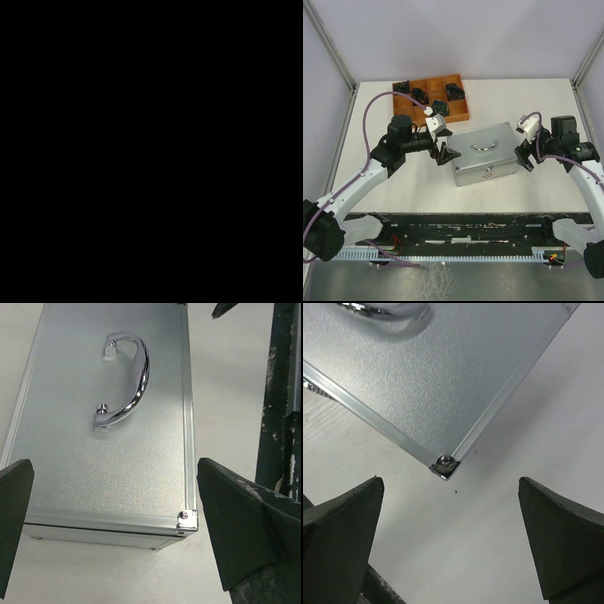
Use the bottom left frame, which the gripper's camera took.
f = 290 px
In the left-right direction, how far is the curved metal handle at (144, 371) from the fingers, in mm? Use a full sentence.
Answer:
The left-right offset of the curved metal handle at (144, 371) with respect to the end effector is 25 mm right.
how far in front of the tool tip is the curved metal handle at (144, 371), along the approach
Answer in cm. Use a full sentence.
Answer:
The approach-axis offset between the TCP and the curved metal handle at (144, 371) is 10.5 cm.
